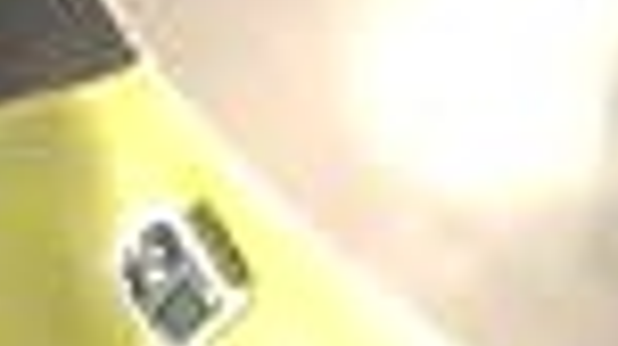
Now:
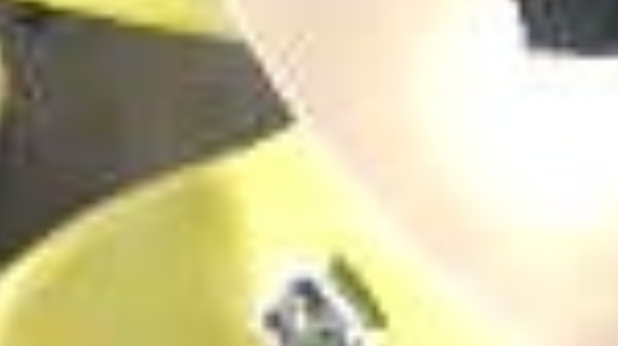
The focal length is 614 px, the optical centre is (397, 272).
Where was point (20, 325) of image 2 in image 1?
out of view
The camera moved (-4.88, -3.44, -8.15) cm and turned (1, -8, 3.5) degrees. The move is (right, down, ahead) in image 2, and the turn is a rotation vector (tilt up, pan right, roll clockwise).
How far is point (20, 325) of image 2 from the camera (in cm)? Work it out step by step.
In image 1: out of view, so can't triangulate
Depth: about 61.1 cm
